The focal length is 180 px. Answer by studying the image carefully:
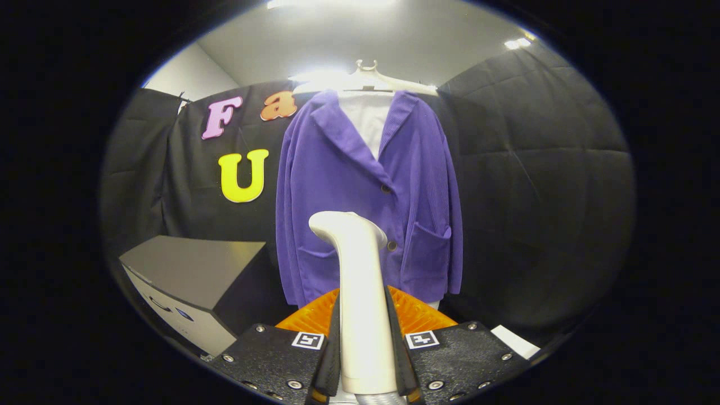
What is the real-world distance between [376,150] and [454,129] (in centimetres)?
75.2

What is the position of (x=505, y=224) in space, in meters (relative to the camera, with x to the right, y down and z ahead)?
(0.574, 0.070, 0.592)

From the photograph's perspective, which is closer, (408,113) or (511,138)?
(408,113)

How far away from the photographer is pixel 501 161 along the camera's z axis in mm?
584

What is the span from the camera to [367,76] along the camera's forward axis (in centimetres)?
37.3

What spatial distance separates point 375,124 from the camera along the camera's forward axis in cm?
37.5

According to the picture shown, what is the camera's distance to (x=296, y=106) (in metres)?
0.872

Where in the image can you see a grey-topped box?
(192, 270)

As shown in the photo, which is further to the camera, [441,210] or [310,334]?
[441,210]

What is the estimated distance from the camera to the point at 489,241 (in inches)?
26.59

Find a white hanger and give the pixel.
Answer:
(365,81)

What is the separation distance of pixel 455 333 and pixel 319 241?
345 mm

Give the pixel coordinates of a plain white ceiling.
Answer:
(360,39)

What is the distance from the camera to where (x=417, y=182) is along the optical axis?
1.200ft

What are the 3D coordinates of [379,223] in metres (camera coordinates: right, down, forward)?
(0.031, 0.031, 0.378)

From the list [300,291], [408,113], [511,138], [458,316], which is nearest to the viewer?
[408,113]

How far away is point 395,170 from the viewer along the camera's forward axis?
1.230 ft

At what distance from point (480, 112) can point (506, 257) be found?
76.9 cm

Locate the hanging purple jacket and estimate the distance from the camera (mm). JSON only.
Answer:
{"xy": [368, 197], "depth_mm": 379}

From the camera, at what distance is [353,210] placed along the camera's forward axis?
0.382 m

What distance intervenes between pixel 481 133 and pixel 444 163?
536mm
